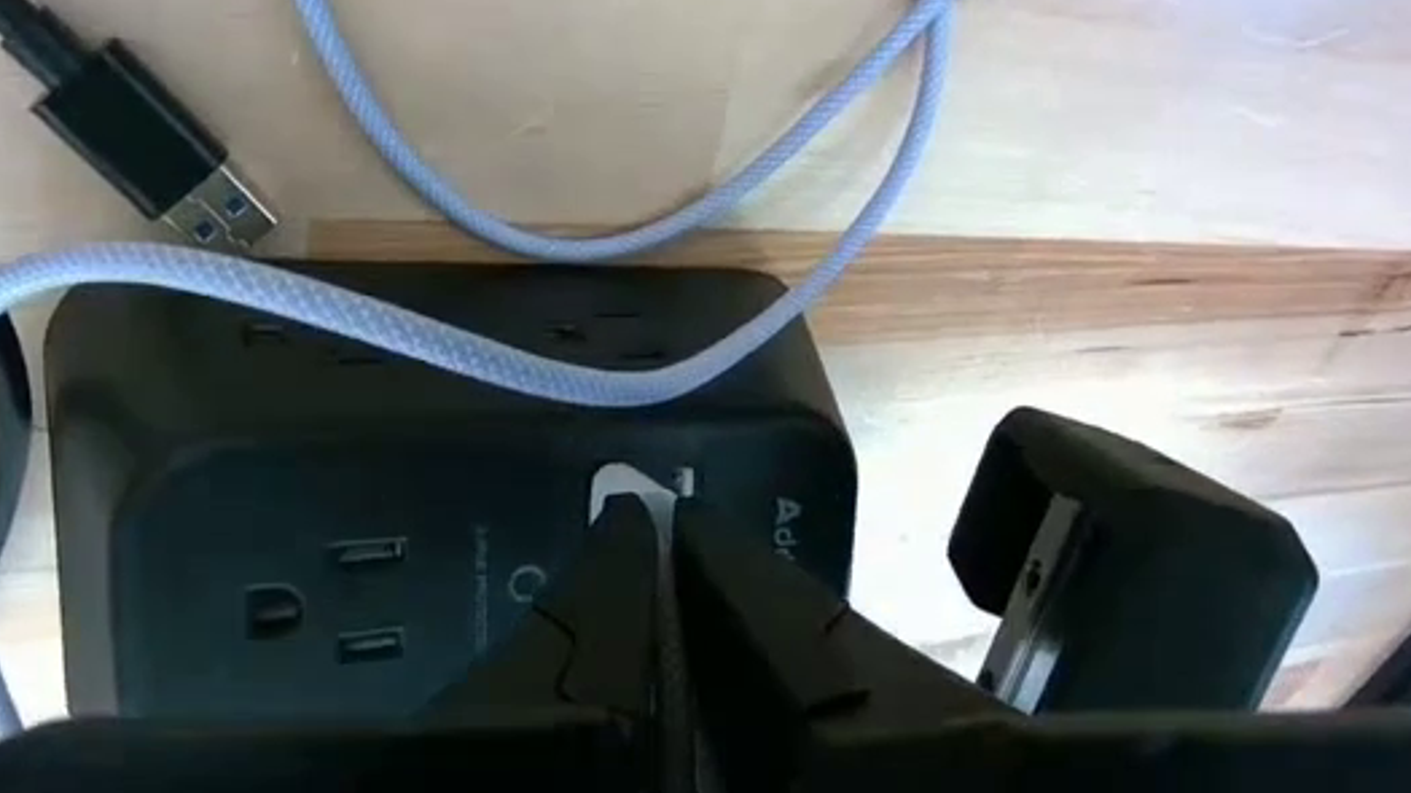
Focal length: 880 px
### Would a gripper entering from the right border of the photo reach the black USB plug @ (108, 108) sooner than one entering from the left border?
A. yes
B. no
B

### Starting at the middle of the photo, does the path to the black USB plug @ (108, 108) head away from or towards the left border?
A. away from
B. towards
B

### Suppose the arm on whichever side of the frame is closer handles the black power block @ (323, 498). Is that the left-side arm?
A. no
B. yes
B

